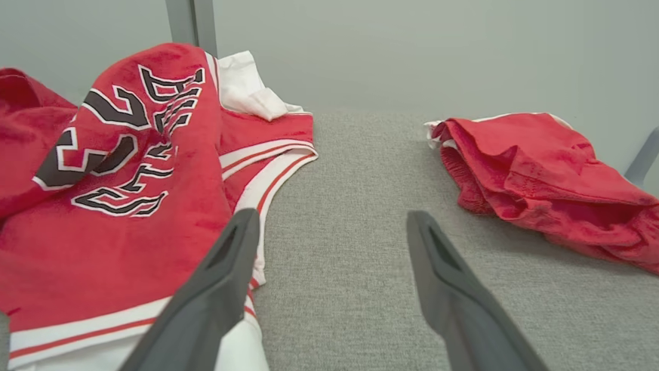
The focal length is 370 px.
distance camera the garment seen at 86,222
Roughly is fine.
Roughly 221 mm.
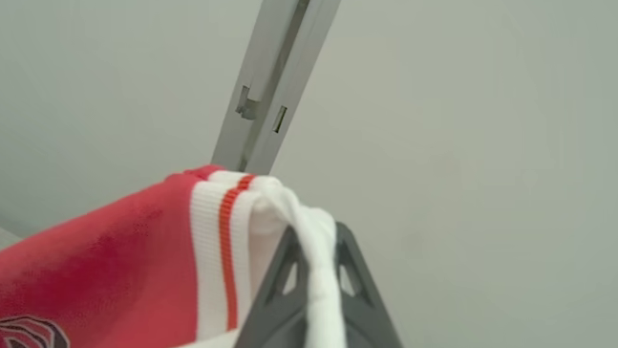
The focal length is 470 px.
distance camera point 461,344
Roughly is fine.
Roughly 650 mm.
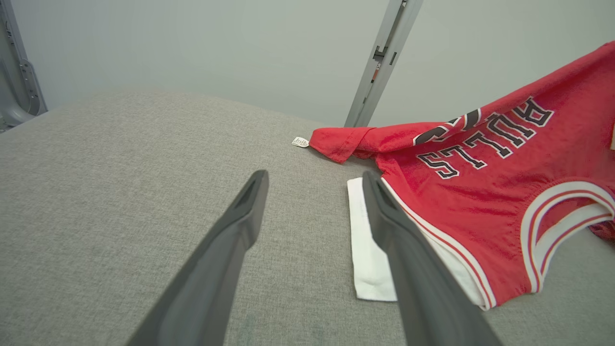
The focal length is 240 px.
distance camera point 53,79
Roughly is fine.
Roughly 665 mm.
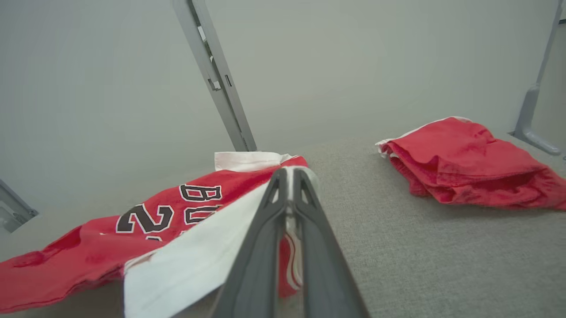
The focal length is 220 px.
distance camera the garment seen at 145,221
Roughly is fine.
Roughly 308 mm.
